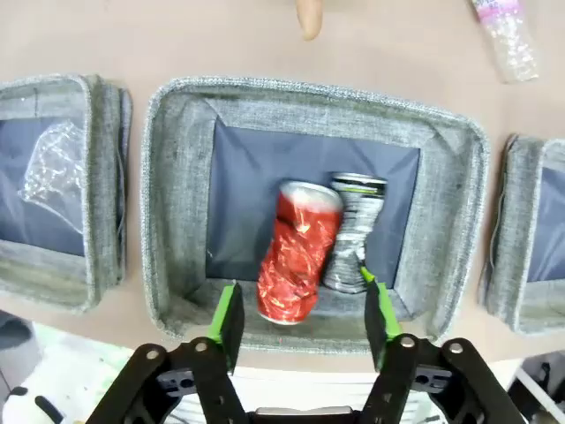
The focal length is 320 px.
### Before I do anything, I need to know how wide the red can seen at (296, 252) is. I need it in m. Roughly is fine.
0.05 m

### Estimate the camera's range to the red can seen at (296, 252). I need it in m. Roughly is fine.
0.26 m

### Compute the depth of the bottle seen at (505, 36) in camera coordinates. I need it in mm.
253 mm

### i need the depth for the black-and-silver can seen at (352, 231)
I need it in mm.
279 mm

